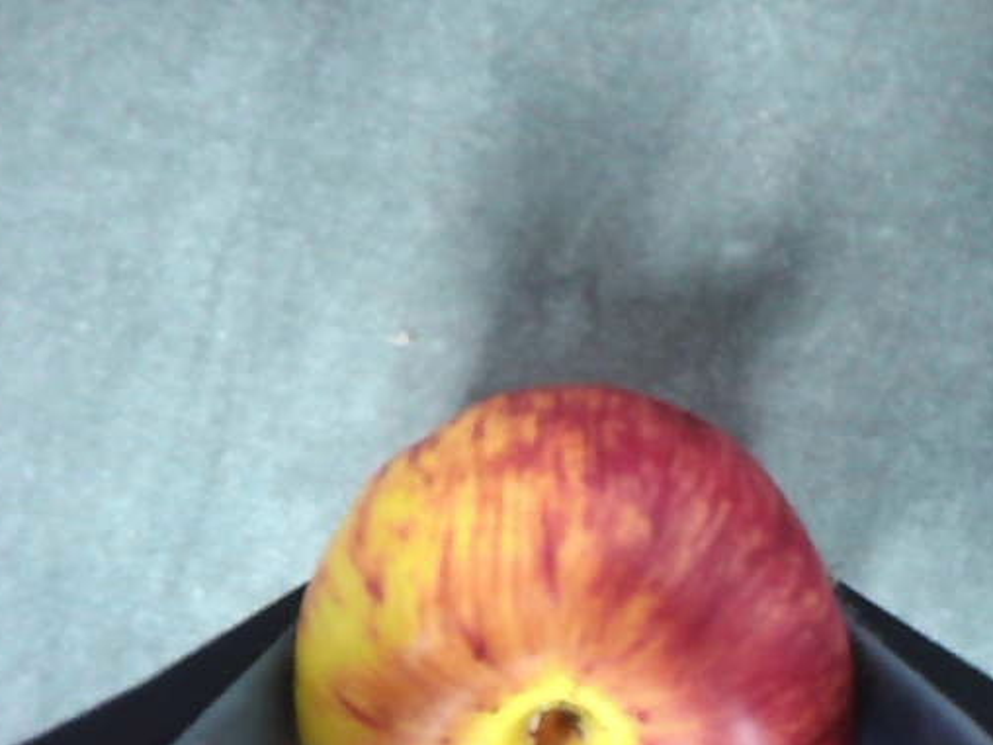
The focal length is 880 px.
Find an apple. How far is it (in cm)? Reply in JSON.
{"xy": [571, 616], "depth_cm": 8.8}
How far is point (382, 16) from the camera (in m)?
0.147
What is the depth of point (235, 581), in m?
0.166
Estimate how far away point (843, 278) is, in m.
0.146
